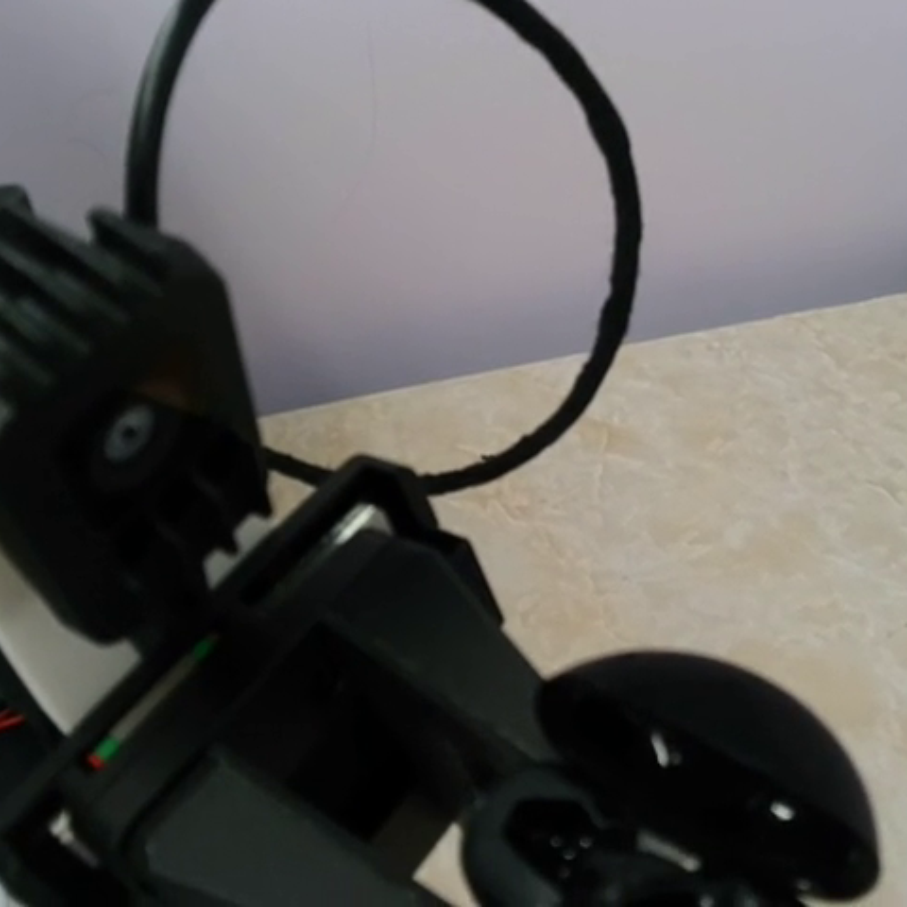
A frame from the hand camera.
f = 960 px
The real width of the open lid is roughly 22 mm.
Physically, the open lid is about 42 mm in length.
